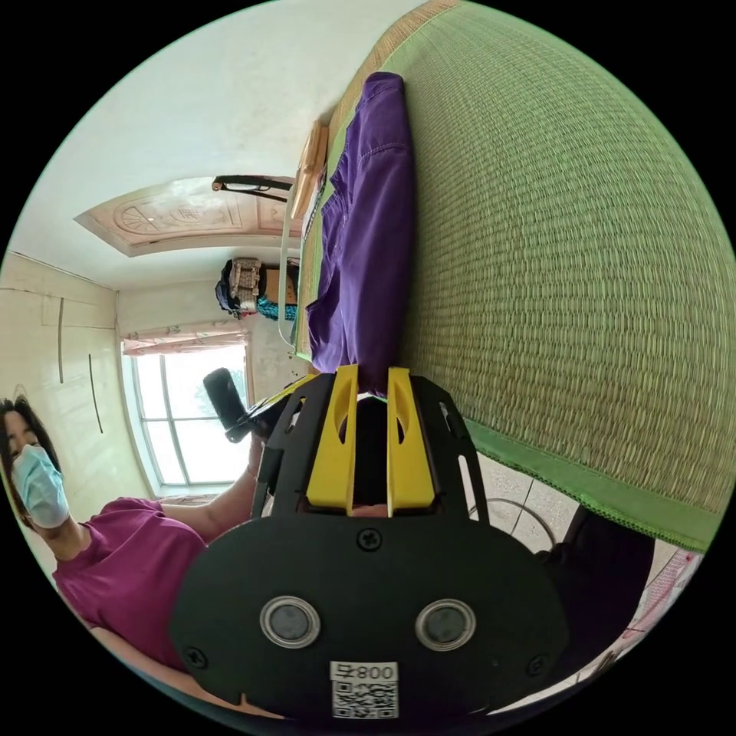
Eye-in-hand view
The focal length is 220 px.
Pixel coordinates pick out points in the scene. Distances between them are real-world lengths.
distance from the point at (417,321) to the point at (265,302) is roughly 234.8 cm
distance from the point at (215,308) to the point at (415,478) is roughly 322.6 cm
distance from the point at (524,262) to the point at (274,289) is roughly 246.5 cm
The scene depth at the point at (547,328) is 8.4 cm.
Measured from the camera, the closer of the point at (274,289) and the point at (415,478) is the point at (415,478).
Of the point at (524,262) and the point at (265,302), the one in front from the camera's view is the point at (524,262).
The distance from the camera to the point at (417,321) is 18.3 cm.
